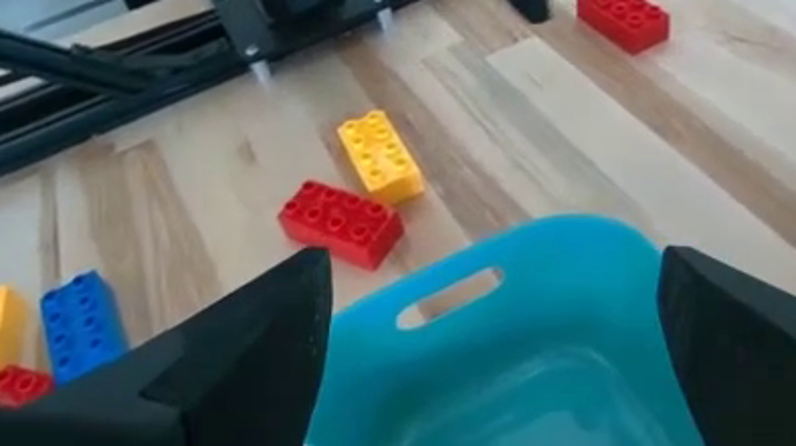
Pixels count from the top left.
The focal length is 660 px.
1. Suppose a light puff of air blows the red block at pixel (336, 220) slightly toward the camera's left. Do the red block at pixel (336, 220) and the blue block at pixel (79, 309) end up further apart or closer together?
Closer together
2. Ranked by vertical place in the image, with rank 1 nearest the top edge, which of the red block at pixel (336, 220) or the blue block at pixel (79, 309) has the higher-numbered rank?
The blue block
3. Scanning the photo bottom row first and moving up, which gets encountered earlier, the blue block at pixel (79, 309) or the red block at pixel (336, 220)?
The blue block
4. Taking x to grow rightward, would the offset dx = x_centre - x_object for the blue block at pixel (79, 309) be positive or negative?
Positive
5. If the wrist camera were remounted upside down, on which side of the gripper would the red block at pixel (336, 220) show up in its photos, right or left?
Right
